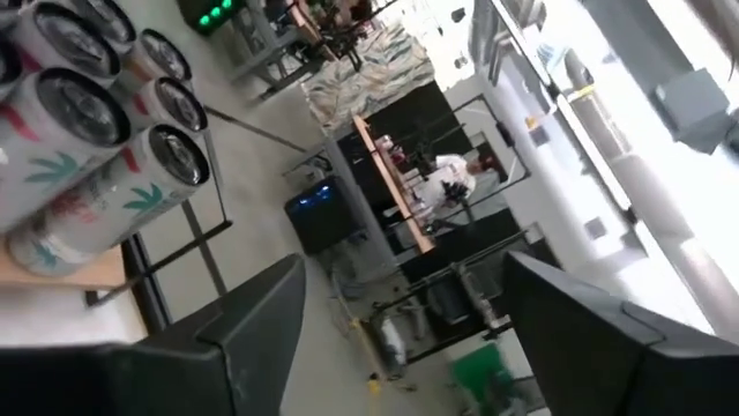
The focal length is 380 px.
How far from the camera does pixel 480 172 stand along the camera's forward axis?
3.701 metres

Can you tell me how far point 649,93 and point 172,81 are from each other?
10.957ft

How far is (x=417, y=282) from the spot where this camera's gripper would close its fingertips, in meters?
3.121

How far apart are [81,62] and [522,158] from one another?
3.866 m

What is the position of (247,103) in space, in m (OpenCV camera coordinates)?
(-1.058, -0.933, 3.288)

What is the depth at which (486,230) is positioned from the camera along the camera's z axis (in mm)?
3173

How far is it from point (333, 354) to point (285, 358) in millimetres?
2557

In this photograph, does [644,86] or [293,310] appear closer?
[293,310]

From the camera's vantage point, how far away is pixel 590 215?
348.0cm

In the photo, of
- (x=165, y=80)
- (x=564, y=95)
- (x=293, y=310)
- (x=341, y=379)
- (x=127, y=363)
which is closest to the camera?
(x=127, y=363)

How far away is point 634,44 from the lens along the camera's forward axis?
8.755 ft

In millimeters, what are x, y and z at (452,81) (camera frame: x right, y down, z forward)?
(956, -1445, 4219)

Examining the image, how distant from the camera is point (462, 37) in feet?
13.683

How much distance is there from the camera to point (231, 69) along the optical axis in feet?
10.973

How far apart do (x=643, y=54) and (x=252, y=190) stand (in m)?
2.958

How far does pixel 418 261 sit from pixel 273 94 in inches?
88.86

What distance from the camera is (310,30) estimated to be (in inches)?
117.23

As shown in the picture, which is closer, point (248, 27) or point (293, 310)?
point (293, 310)

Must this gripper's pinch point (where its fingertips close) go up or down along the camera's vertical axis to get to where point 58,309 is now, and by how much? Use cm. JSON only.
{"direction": "down", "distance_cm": 7.3}

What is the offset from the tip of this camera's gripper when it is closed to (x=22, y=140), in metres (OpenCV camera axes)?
(-0.196, -0.056, 0.090)

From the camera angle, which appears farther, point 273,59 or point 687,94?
point 273,59

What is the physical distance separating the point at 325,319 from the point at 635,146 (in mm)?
2839

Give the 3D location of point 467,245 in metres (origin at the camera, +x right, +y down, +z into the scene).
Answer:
(0.833, 0.304, 3.129)

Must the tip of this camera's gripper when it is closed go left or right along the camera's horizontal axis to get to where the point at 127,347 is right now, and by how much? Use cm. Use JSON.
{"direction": "left", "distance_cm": 3.5}

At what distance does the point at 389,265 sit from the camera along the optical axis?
2.903 meters

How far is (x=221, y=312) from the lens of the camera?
0.068 meters

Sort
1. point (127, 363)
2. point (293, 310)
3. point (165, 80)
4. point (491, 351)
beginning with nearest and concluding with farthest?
point (127, 363), point (293, 310), point (165, 80), point (491, 351)
